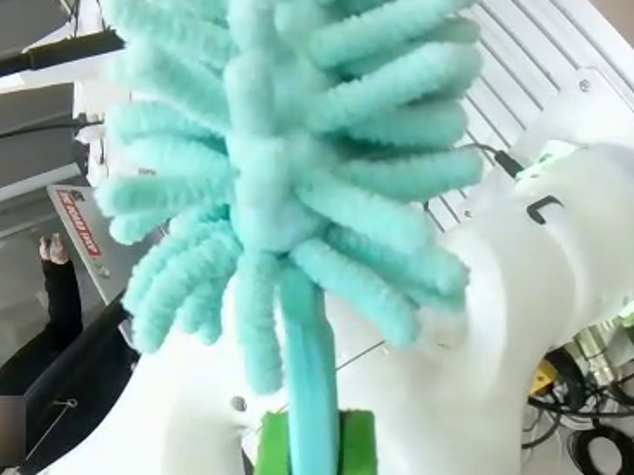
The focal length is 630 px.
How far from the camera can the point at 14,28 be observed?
344.5 centimetres

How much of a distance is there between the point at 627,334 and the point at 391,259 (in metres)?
0.496

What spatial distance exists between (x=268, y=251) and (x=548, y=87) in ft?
1.717

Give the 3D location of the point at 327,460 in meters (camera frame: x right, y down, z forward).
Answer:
(0.002, 0.042, 0.113)

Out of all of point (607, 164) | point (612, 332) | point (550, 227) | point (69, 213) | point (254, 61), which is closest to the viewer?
point (254, 61)

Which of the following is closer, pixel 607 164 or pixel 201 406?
pixel 201 406

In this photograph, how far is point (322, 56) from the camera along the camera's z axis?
102mm

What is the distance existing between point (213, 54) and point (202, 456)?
0.272 metres

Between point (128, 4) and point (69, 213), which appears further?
point (69, 213)

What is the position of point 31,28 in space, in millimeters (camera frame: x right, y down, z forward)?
(-1768, -1355, 3492)

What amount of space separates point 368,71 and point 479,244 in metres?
0.288

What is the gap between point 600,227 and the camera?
421 mm

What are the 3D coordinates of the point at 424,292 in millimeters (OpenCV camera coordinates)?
(19, 9, 107)

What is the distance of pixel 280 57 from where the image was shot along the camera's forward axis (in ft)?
0.325

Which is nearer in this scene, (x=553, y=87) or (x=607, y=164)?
(x=607, y=164)

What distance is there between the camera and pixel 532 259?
1.242ft

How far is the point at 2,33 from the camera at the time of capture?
11.151 ft

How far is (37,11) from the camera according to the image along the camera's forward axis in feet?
11.757

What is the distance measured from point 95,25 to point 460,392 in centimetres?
101.4

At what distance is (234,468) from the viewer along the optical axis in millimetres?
332

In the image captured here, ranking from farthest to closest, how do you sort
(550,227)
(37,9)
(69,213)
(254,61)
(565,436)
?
(37,9) > (565,436) > (69,213) > (550,227) > (254,61)

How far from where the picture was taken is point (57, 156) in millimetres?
3115
